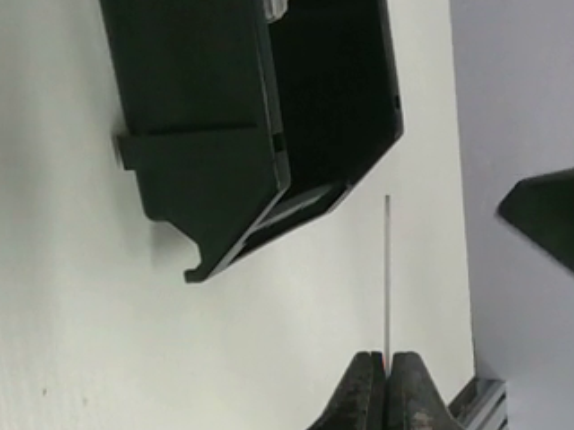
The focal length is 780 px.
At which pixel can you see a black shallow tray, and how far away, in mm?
[235,34], 291 mm

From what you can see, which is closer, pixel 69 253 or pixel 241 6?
pixel 241 6

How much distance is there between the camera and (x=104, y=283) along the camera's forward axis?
327 mm

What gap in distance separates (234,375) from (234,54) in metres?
0.18

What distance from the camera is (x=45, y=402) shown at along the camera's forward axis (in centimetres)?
29.9

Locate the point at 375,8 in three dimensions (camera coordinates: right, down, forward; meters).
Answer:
(0.044, -0.099, 0.376)

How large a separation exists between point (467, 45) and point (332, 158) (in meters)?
0.39

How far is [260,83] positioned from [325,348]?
23.2cm

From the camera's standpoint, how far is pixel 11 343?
0.29 m

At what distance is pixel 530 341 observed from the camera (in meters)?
0.77

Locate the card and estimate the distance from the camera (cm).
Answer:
(388, 276), 56.0 cm

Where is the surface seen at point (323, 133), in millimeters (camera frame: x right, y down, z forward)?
(20, -42, 406)

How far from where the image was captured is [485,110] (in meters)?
0.74

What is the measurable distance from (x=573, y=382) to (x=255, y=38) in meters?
0.61

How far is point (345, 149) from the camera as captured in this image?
0.40 meters

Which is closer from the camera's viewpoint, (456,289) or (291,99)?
(291,99)

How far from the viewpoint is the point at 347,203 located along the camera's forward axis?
1.660 ft

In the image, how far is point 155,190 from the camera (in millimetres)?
336

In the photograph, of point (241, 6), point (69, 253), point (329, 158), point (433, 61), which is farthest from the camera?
point (433, 61)
